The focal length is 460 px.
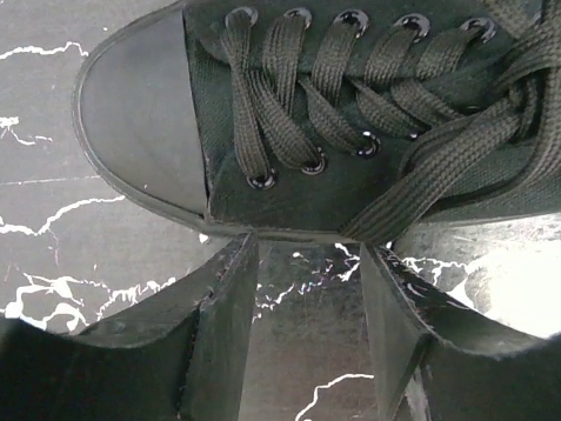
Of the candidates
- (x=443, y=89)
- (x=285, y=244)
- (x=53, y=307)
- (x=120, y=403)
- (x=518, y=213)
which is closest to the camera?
(x=120, y=403)

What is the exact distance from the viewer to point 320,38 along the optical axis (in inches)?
4.73

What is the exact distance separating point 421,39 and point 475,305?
10.2 centimetres

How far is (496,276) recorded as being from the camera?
0.161 m

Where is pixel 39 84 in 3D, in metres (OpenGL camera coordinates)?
(-0.106, 0.056, -0.207)

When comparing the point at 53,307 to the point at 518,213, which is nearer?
the point at 518,213

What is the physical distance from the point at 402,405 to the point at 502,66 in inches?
2.85

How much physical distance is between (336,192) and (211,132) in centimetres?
4.2

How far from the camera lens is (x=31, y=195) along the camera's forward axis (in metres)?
0.215

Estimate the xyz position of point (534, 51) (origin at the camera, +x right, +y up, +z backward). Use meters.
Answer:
(0.048, 0.030, -0.082)

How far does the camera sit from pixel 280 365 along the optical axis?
0.620 feet

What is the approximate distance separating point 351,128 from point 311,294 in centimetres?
8.2

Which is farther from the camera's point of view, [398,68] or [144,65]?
[144,65]

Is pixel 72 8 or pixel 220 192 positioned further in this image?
pixel 72 8

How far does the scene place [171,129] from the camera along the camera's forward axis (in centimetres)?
14.4

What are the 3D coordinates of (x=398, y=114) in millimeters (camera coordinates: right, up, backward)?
(30, 24, -113)

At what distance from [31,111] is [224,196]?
0.120 meters

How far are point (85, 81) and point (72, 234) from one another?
0.272ft

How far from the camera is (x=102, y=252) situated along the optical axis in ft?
0.679

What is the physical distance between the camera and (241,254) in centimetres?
12.2

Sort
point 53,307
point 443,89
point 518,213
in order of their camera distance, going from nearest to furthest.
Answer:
point 443,89
point 518,213
point 53,307

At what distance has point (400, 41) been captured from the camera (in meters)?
0.109

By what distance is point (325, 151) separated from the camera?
13.2 cm
